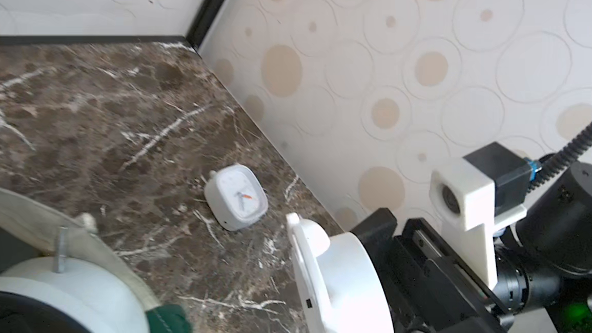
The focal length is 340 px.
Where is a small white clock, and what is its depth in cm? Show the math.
Position in the image: (236, 196)
Opposite edges: (222, 169), (249, 224)
Size in pixels = sqrt((249 - 222)**2 + (224 - 169)**2) = 61 px
Physical size ~ 9.3 cm
Distance from the camera = focal length * physical size / size in pixels = 340 * 9.3 / 61 = 51.8 cm
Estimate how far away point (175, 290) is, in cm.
44.0
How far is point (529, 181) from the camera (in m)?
0.193
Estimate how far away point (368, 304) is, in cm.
19.3
